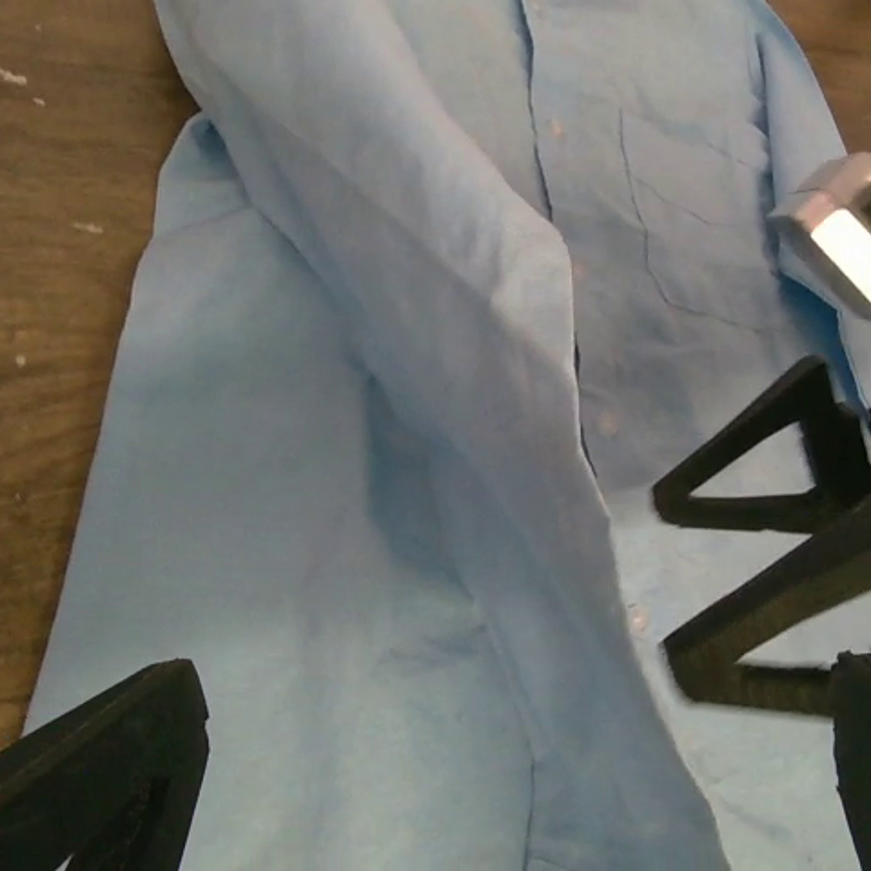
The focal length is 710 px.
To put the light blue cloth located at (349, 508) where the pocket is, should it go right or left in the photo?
right
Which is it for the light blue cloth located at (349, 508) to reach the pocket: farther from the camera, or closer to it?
farther
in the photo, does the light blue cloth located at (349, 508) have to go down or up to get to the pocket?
up
